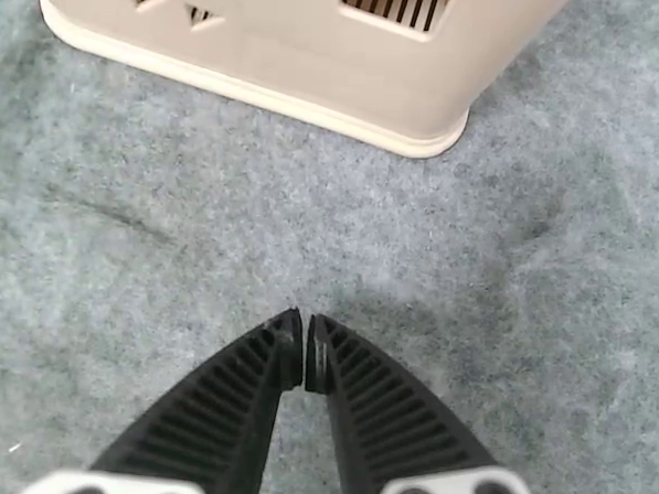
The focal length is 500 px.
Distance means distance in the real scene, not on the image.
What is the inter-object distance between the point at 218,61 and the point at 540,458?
0.505ft

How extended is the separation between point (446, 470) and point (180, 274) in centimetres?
9.8

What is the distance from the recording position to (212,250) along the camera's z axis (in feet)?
0.500

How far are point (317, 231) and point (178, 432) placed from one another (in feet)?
0.280

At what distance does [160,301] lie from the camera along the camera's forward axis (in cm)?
14.7

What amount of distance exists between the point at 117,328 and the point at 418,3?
0.126 m

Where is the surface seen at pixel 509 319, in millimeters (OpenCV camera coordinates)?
(57, 23, 157)

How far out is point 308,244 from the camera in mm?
157

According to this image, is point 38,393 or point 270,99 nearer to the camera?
point 38,393

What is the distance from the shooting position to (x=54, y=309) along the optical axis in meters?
0.143

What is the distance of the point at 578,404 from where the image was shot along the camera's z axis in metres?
0.154

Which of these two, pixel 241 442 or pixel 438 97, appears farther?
pixel 438 97

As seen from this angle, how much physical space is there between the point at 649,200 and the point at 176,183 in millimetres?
161

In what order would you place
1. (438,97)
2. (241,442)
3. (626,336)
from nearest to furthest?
(241,442)
(438,97)
(626,336)

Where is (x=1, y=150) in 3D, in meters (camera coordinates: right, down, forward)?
(-0.098, -0.029, 0.152)

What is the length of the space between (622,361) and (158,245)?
15.0 cm

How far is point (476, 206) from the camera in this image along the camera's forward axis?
0.166 m

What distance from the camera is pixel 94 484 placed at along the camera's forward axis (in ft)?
0.223

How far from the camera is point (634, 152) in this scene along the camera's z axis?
0.176 meters

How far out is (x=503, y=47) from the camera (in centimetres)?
11.3

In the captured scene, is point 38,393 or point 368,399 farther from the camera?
point 38,393

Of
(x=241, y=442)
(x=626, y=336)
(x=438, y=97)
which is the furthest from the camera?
(x=626, y=336)

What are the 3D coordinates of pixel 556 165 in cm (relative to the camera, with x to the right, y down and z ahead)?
(7.9, -2.8, 17.2)
